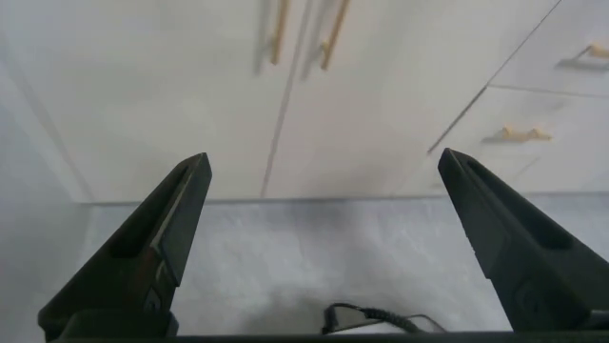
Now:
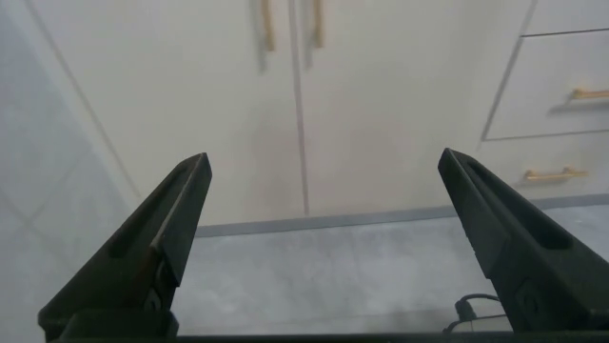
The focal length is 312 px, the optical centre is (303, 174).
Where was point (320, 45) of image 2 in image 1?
[324, 61]
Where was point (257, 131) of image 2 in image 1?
[234, 125]
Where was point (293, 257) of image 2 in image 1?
[240, 231]
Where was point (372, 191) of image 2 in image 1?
[326, 181]
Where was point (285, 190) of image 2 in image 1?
[247, 176]
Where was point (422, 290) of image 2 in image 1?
[351, 265]
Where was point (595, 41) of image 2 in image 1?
[531, 98]
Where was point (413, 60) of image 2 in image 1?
[400, 88]
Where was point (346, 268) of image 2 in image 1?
[290, 243]
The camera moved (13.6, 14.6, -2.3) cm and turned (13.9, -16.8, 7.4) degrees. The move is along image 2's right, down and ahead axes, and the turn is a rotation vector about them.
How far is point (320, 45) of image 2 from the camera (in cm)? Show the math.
Match in image 1: (324, 61)
Lens distortion: small
Without the rotation = (324, 61) rotated by (-13.9, 16.8, -7.4) degrees = (406, 130)
Disparity in x = 406 - 320 = 86 px
Pixels from centre = 406 - 303 = 103 px
Depth = (focal length * move right - pixels from centre * move ahead) / disparity = (312 * 13.6 - 103 * (-2.3)) / 86 = (4243.2 - (-236.9)) / 86 = 4480.1 / 86 = 52.1 cm
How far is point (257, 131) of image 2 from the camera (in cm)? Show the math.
Match in image 1: (234, 125)
Lens distortion: small
Without the rotation = (234, 125) rotated by (-13.9, 16.8, -7.4) degrees = (326, 205)
Disparity in y = 205 - 131 = 74 px
Pixels from centre = 205 - 174 = 31 px
Depth = (focal length * move down - pixels from centre * move ahead) / disparity = (312 * 14.6 - 31 * (-2.3)) / 74 = (4555.2 - (-71.3)) / 74 = 4626.5 / 74 = 62.5 cm
